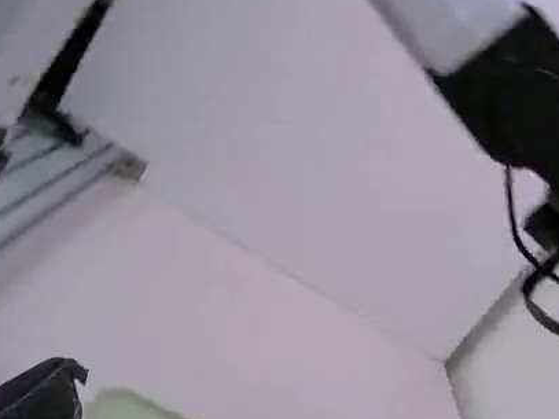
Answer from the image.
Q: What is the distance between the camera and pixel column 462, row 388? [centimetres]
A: 88.8 cm
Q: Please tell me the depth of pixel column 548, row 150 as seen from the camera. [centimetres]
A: 23.4 cm
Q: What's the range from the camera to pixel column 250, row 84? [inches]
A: 31.7 in
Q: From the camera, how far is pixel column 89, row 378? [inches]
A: 20.4 in
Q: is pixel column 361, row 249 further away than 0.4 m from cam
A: yep
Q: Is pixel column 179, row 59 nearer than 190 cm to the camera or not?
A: yep
